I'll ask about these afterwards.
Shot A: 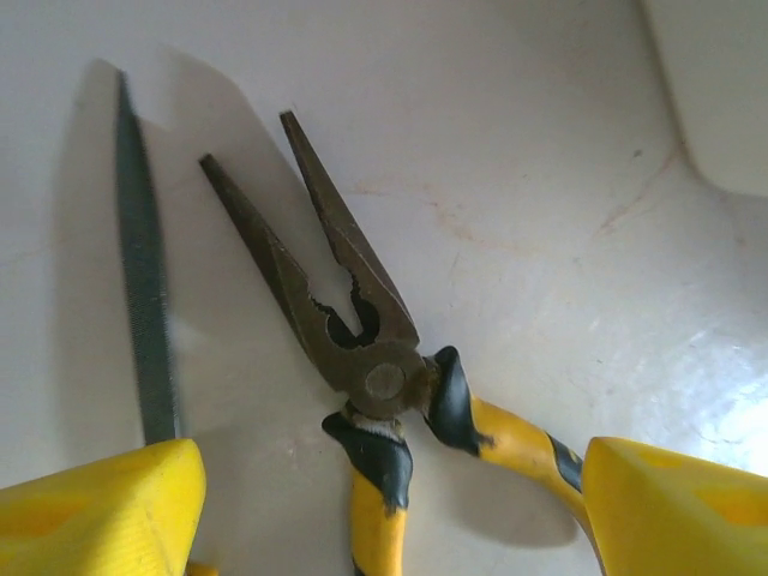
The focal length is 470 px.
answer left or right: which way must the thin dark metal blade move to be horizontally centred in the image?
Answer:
Right.
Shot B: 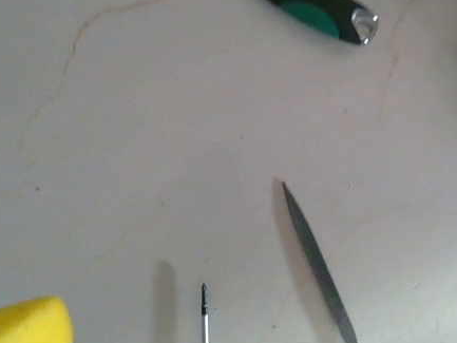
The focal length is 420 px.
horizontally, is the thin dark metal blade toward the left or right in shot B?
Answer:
Right.
